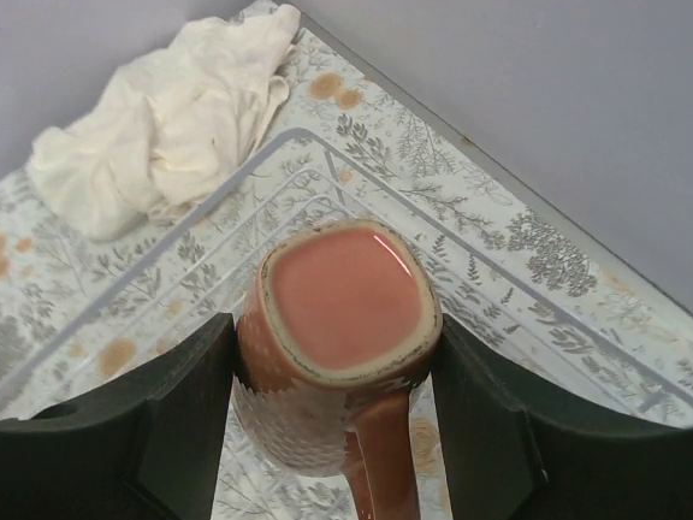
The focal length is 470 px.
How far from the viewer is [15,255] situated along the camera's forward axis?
546mm

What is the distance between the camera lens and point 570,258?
0.354 metres

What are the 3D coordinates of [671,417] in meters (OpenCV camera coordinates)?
(0.199, 0.096, 0.288)

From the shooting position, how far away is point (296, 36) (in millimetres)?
588

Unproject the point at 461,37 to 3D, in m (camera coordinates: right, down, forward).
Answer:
(0.088, -0.171, 0.365)

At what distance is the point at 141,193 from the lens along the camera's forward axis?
458 mm

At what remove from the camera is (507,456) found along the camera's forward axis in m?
0.083

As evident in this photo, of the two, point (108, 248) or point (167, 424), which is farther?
point (108, 248)

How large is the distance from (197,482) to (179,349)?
1.18 inches

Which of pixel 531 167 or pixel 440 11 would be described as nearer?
pixel 440 11

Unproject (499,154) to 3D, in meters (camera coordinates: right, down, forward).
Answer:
(0.136, -0.093, 0.421)

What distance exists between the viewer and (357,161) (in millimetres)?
460

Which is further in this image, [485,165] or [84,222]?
[84,222]

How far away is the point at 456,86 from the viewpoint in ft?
1.367

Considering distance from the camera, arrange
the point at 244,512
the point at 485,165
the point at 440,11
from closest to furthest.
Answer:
the point at 244,512 → the point at 440,11 → the point at 485,165

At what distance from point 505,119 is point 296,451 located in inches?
13.04

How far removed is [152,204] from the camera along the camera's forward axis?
1.522 feet

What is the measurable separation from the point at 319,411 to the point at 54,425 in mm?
63

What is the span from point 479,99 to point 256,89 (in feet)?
0.822

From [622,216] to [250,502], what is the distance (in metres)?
0.333

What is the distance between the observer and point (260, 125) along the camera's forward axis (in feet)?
1.676

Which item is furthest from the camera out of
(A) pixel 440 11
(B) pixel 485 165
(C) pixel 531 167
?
(B) pixel 485 165

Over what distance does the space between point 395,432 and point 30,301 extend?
52.4 centimetres
